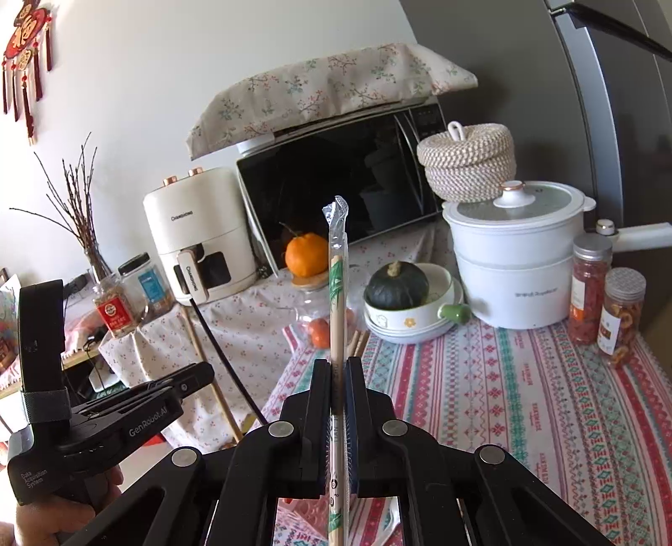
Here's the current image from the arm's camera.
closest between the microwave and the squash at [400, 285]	the squash
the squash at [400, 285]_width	101 mm
